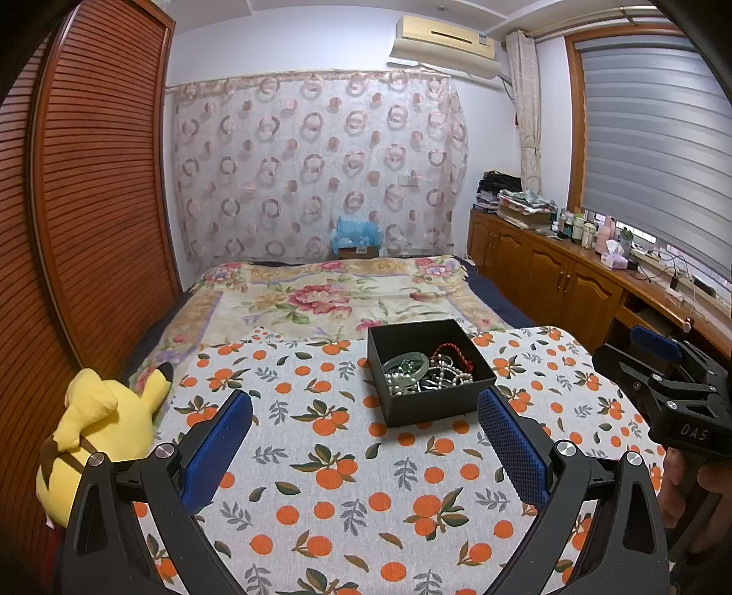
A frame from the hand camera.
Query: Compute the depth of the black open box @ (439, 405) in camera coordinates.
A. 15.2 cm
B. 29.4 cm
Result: B
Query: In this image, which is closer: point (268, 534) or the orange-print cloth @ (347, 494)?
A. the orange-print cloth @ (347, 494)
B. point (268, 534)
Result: B
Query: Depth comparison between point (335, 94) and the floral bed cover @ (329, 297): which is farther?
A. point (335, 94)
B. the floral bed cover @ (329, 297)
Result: A
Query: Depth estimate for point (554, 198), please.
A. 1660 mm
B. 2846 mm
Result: A
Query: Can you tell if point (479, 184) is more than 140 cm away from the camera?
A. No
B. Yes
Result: B
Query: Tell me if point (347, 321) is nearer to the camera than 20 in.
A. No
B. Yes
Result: A
